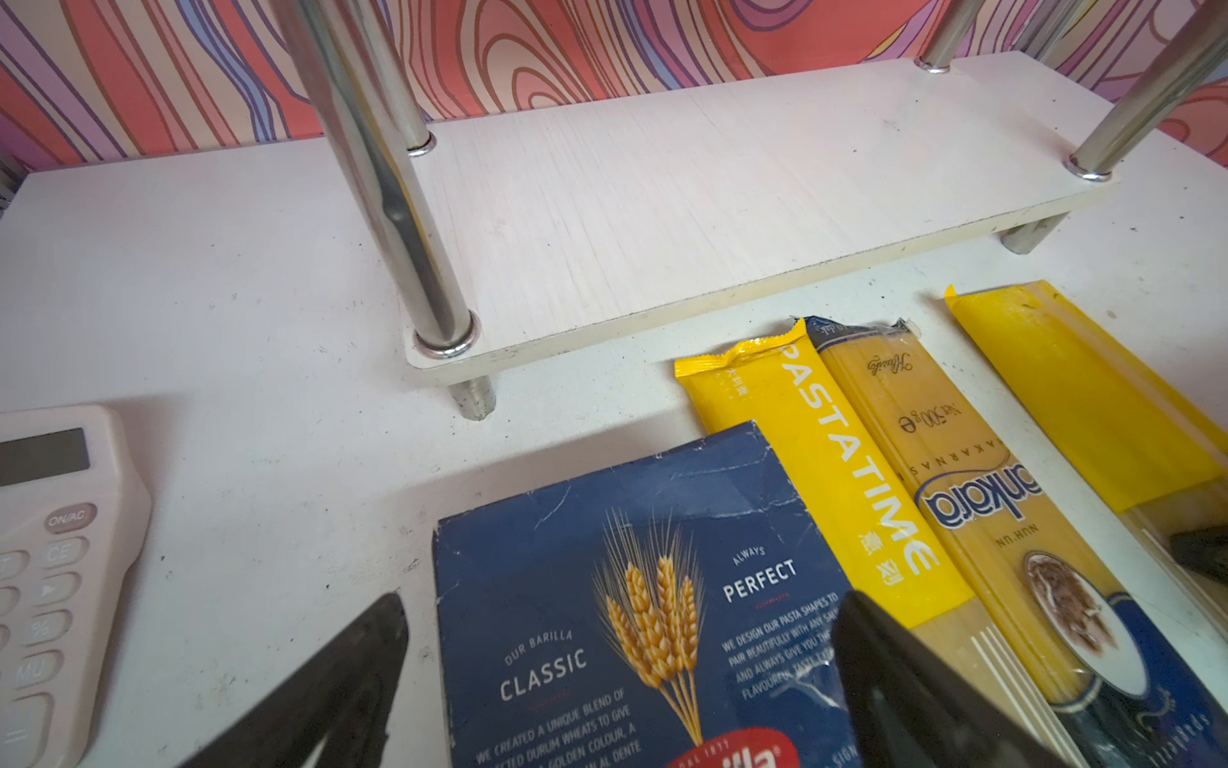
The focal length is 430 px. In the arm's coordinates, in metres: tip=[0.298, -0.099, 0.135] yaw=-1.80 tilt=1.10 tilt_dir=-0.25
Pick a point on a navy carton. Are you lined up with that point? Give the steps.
Navy carton: pixel (598, 565)
Spot straight below the gripper: (605, 654)
Gap right in the image ≈ -0.002 m
Gap up in the image ≈ 0.026 m
Image right, in the arm's axes = (cos(yaw), sin(yaw)) = (cos(-1.80), sin(-1.80)) = (-0.227, -0.974)
Image up, in the arm's axes = (-sin(yaw), cos(yaw)) = (0.974, -0.227)
Move = gap right · image right + gap up · image up = -0.002 · (-0.227, -0.974) + 0.026 · (0.974, -0.227) = (0.026, -0.004) m
Goal = tip + move = (0.298, -0.099) + (0.026, -0.004) = (0.324, -0.103) m
Length of the move = √(0.026² + (-0.004)²) = 0.026 m
Lined up (within 0.02 m)? 0.026 ≥ 0.02, so no
